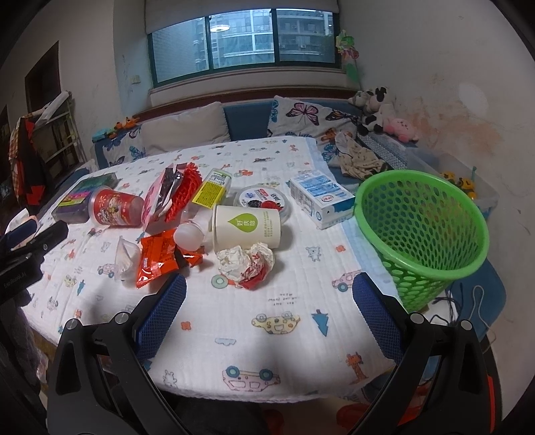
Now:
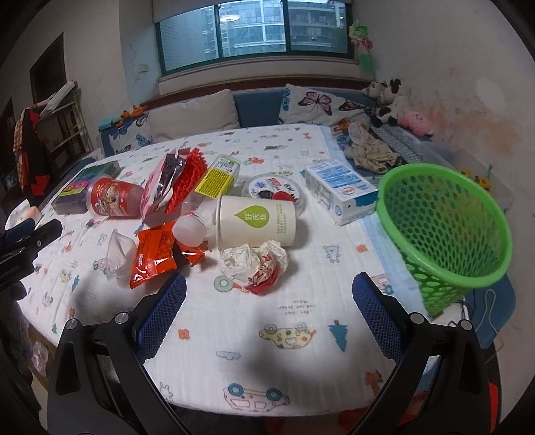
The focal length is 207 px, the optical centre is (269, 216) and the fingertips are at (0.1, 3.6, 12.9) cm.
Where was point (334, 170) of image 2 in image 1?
[316, 180]
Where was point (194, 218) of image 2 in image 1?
[192, 225]
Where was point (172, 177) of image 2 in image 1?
[171, 189]
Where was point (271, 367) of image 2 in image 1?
[263, 350]
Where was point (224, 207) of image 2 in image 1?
[219, 216]
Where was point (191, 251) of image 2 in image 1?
[190, 254]
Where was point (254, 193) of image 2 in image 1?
[245, 203]
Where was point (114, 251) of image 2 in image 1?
[121, 255]
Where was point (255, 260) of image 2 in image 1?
[246, 258]
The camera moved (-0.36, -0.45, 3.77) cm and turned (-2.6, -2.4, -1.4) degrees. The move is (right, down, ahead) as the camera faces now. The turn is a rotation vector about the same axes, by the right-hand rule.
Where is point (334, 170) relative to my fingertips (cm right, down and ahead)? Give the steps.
Same point in image 1: (316, 180)
Lens distortion: small
Without the rotation = (316, 180) rotated by (2.6, 2.4, 1.4) degrees = (327, 171)
Disparity in x = 327 - 334 = -7 px, too small to triangulate
Estimated depth ≈ 29.9 cm
Right of the camera ≈ 10.0 cm
Down from the camera ≈ -7.0 cm
From the fingertips = (right, down, depth) - fingertips = (10.0, -7.0, 29.9) - (0.1, 3.6, 12.9) = (9.9, -10.6, 17.0) cm
Between the fingers? no
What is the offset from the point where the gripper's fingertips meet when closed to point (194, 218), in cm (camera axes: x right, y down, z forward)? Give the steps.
Same point in image 1: (192, 225)
Lens distortion: small
Without the rotation = (192, 225) rotated by (2.6, 2.4, 1.4) degrees = (202, 214)
Disparity in x = 202 - 194 = 8 px, too small to triangulate
Estimated depth ≈ 23.3 cm
Right of the camera ≈ -8.8 cm
Down from the camera ≈ 0.3 cm
From the fingertips = (right, down, depth) - fingertips = (-8.8, 0.3, 23.3) - (0.1, 3.6, 12.9) = (-8.9, -3.3, 10.4) cm
Between the fingers? no
